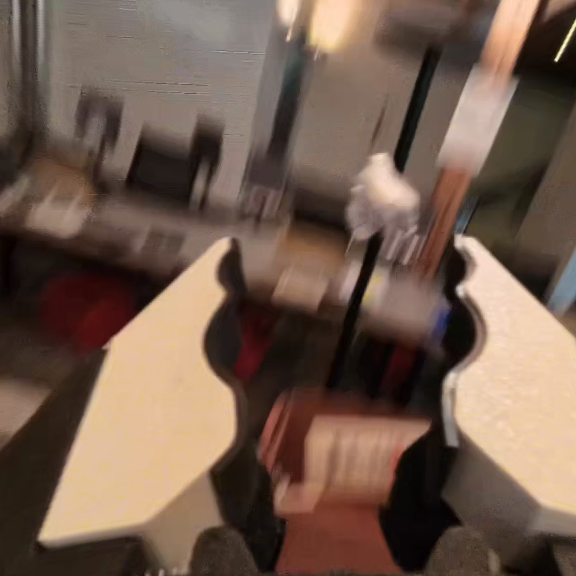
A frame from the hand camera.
From where the camera stands, is the surface at [275, 193] or the surface at [167, 297] closer?
the surface at [167, 297]
Depth of the surface at [526, 452] from the viewer?
0.07 m
Find the depth of the surface at [148, 66].
5.04 m
camera to the surface at [507, 53] distance pls
2.55 m
Under 0.46 m from the camera, the surface at [304, 418]?
no
Judge whether the surface at [29, 350] lies more than 1 m away from the camera.
yes
